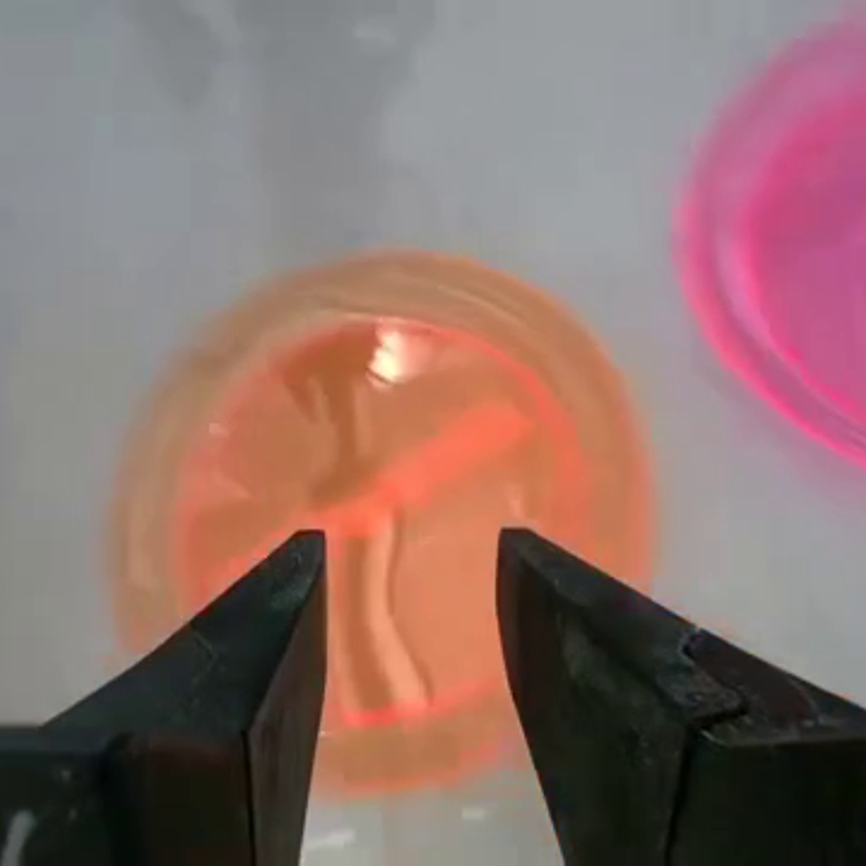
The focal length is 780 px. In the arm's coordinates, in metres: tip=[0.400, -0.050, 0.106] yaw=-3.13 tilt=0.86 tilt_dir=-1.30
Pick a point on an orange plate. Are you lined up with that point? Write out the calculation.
Orange plate: pixel (381, 491)
Going straight down, the gripper lands at: (508, 693)
Gap right in the picture ≈ -0.032 m
Gap up in the picture ≈ 0.058 m
Picture right, in the arm's axes = (cos(yaw), sin(yaw)) = (cos(-3.13), sin(-3.13)) = (-1.000, -0.012)
Picture up, in the arm's axes = (-sin(yaw), cos(yaw)) = (0.012, -1.000)
Move = gap right × picture right + gap up × picture up = -0.032 × (-1.000, -0.012) + 0.058 × (0.012, -1.000) = (0.033, -0.058) m
New position = tip + move = (0.400, -0.050) + (0.033, -0.058) = (0.433, -0.108) m
Distance to move = √(0.033² + (-0.058)²) = 0.067 m
Lined up (within 0.02 m)? 0.067 ≥ 0.02, so no
